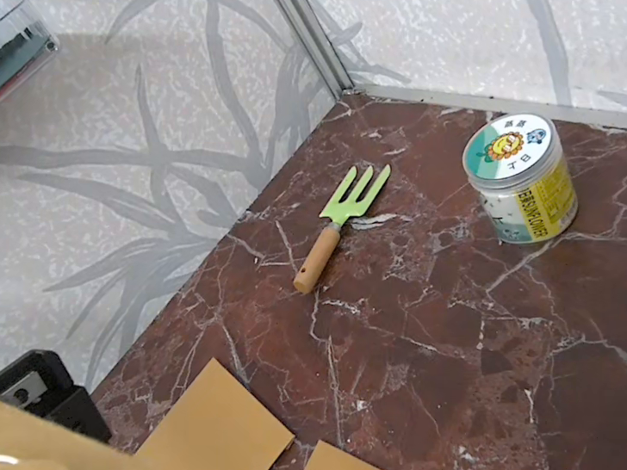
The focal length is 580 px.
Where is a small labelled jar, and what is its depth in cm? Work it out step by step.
Position in the image: (512, 153)
Edge pixels: (499, 117), (541, 241)
Span in the image = sqrt((541 - 499)**2 + (241 - 117)**2) = 131 px
Physical span ~ 11.4 cm
Distance = focal length * physical span / span in the image = 580 * 11.4 / 131 = 50.5 cm
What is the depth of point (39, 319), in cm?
77.1
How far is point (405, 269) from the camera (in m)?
0.618
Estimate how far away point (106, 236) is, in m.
0.798
